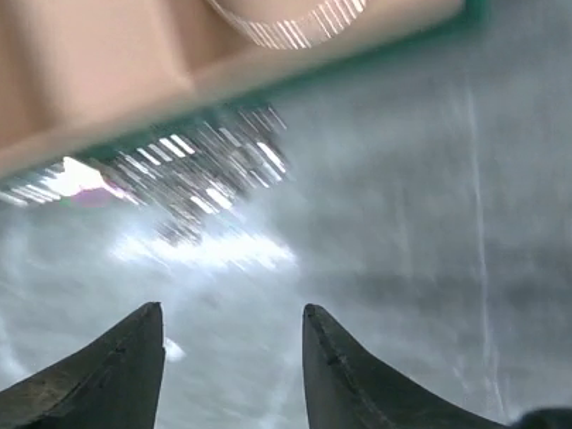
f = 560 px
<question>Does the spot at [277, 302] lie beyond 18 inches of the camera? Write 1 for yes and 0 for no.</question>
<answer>0</answer>
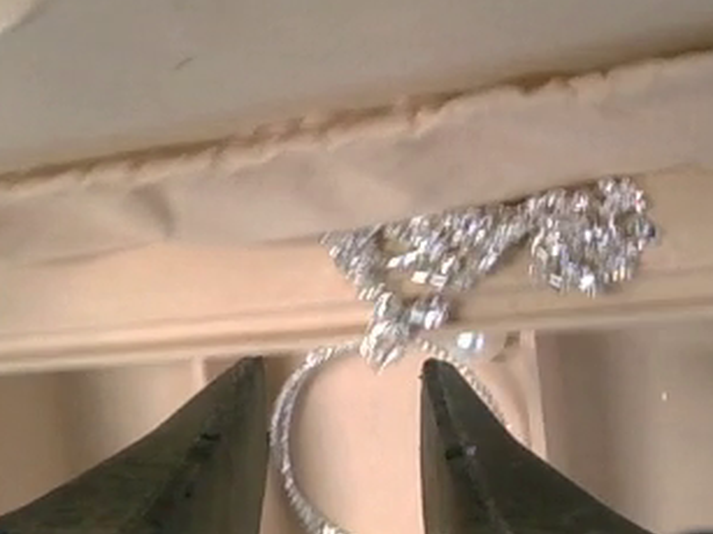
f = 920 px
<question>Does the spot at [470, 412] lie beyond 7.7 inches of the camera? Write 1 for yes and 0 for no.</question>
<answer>0</answer>
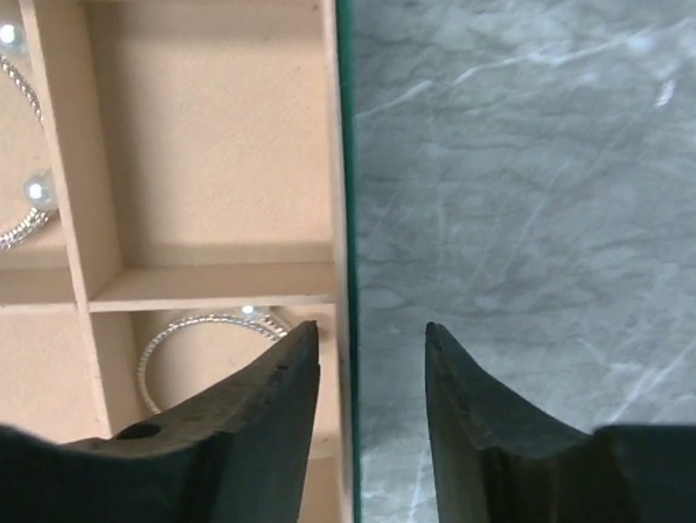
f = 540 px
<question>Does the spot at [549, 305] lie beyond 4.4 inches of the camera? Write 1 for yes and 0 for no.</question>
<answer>1</answer>
